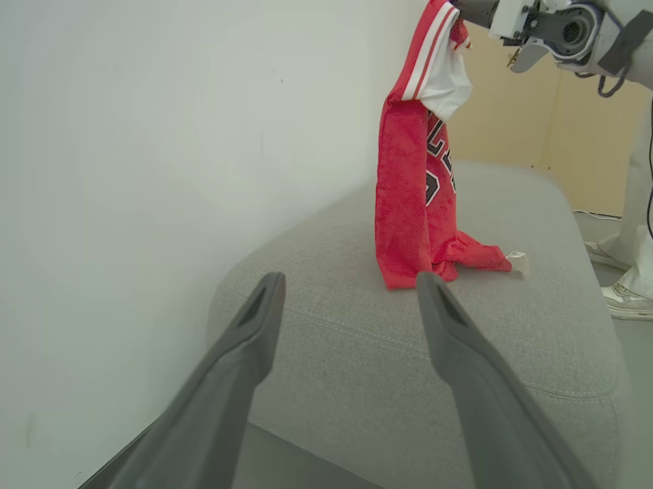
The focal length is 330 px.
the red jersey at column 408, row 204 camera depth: 36.1 centimeters
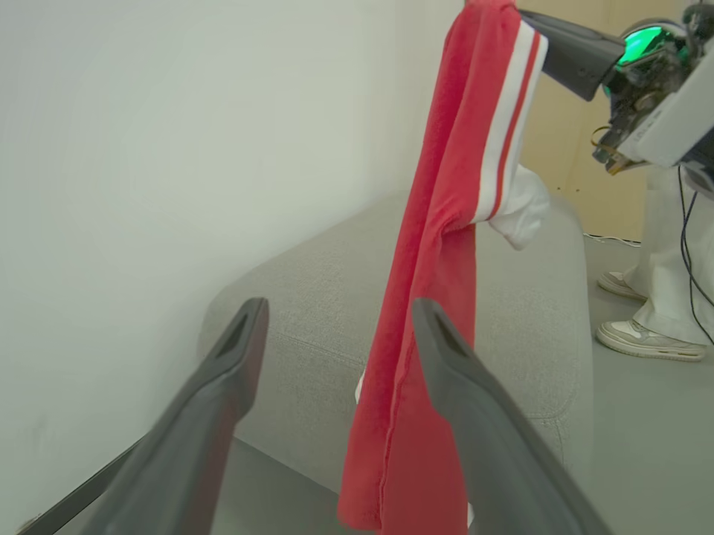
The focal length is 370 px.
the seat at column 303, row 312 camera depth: 49.2 centimeters
